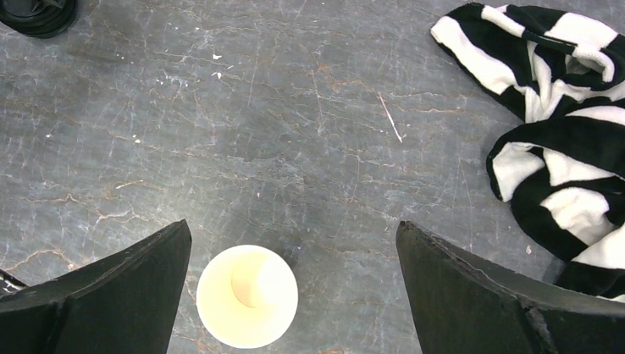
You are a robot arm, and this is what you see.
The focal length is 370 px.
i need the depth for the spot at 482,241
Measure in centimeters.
45
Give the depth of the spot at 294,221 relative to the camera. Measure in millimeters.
435
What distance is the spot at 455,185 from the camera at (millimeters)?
455
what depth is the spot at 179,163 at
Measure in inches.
17
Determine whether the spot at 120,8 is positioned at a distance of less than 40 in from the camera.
yes
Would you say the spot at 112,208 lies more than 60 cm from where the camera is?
no
